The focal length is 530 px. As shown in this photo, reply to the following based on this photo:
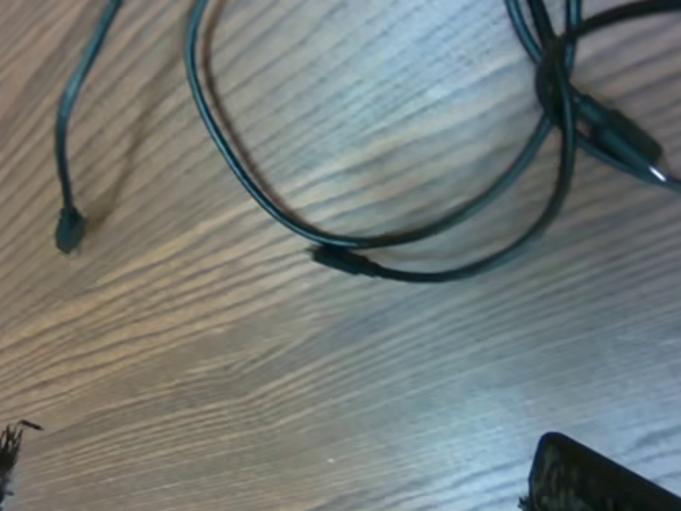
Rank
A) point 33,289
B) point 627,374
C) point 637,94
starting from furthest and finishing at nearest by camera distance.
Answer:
1. point 33,289
2. point 627,374
3. point 637,94

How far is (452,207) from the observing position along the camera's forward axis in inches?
9.00

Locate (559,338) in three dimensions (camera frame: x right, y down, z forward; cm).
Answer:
(9.0, 3.5, 23.4)

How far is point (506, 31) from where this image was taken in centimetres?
20.6

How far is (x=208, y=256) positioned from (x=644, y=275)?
0.189m

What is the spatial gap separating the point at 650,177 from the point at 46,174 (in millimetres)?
282

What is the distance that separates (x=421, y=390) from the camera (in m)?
0.256

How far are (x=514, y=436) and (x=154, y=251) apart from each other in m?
0.197

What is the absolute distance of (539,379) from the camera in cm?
24.1

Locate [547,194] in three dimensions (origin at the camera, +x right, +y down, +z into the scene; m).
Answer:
(0.080, -0.024, 0.218)

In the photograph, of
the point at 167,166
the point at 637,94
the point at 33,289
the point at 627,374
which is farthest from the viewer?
the point at 33,289

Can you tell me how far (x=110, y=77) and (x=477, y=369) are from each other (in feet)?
0.728

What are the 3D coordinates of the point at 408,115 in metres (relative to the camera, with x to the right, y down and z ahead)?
(0.027, -0.057, 0.222)

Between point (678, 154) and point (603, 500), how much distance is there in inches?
6.48

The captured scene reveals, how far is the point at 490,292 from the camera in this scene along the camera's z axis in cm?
23.5

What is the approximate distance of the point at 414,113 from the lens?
0.728 ft

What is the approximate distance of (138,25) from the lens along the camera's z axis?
0.239m

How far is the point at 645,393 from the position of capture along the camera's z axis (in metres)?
0.232

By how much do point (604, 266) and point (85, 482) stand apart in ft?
1.097

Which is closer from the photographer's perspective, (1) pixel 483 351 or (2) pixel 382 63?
(2) pixel 382 63

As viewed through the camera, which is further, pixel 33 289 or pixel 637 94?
pixel 33 289

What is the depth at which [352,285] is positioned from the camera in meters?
0.250

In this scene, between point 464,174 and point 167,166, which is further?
point 167,166
